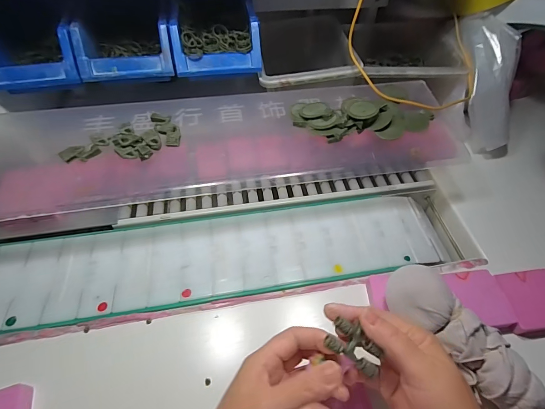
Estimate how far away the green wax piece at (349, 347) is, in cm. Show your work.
Edges: (327, 334), (379, 373)
True size ≈ 5.0 cm
Apparent size = sqrt((379 - 327)^2 + (373 - 334)^2) = 65 px
Focal length ≈ 320 px
Depth = focal length * true size / apparent size = 320 * 5.0 / 65 = 24.6 cm
